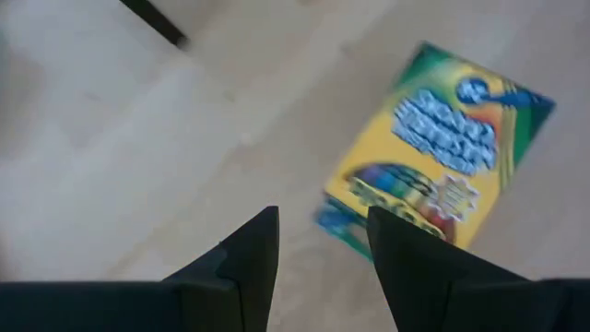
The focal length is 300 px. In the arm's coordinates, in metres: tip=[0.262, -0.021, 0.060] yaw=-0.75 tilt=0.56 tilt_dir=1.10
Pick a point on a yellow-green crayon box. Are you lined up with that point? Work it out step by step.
Yellow-green crayon box: at (430, 160)
Going straight down, the gripper lands at: (333, 221)
Gap right in the image: about 0.048 m
Gap up in the image: about 0.029 m
Image right, in the arm's axes = (cos(yaw), sin(yaw)) = (cos(-0.75), sin(-0.75)) = (0.732, -0.682)
Image up, in the arm's axes = (-sin(yaw), cos(yaw)) = (0.682, 0.732)
Move = gap right * image right + gap up * image up = 0.048 * (0.732, -0.682) + 0.029 * (0.682, 0.732) = (0.055, -0.012) m
Goal = tip + move = (0.262, -0.021) + (0.055, -0.012) = (0.317, -0.033) m
Length of the move = sqrt(0.055^2 + (-0.012)^2) = 0.056 m
Lined up (within 0.02 m)? 0.056 >= 0.02, so no
